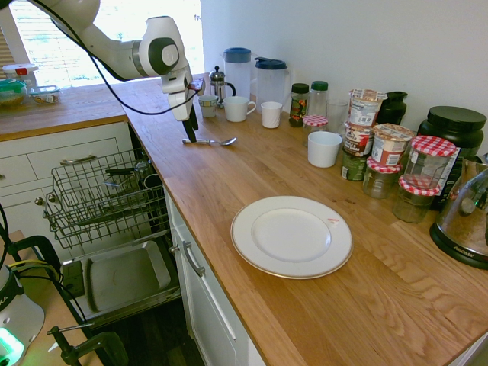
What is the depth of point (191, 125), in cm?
88.6
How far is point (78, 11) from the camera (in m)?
0.514
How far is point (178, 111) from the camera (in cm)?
81.2
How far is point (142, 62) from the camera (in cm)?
70.1
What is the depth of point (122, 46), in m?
0.720
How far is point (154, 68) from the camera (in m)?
0.707
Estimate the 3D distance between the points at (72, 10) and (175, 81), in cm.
30.9
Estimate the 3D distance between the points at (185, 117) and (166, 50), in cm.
17.6
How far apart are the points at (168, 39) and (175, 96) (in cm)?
14.0
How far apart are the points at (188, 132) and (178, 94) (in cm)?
13.3
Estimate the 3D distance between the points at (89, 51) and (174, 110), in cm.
23.6
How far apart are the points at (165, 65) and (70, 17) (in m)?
0.231
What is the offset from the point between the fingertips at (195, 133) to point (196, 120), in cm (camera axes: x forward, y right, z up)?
1.5, 0.0, 4.6
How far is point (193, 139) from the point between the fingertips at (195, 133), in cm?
5.0
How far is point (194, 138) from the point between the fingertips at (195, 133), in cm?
5.0
